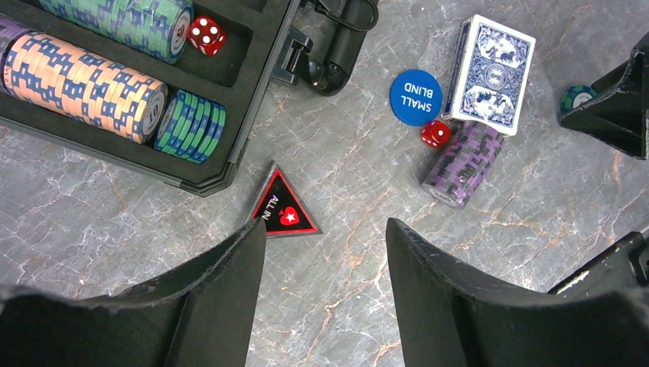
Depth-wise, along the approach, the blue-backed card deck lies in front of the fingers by 6.8 in.
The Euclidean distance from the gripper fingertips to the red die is 5.8 in.
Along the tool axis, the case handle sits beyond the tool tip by 6.2 in.
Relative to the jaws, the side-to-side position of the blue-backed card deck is 5.5 in right.
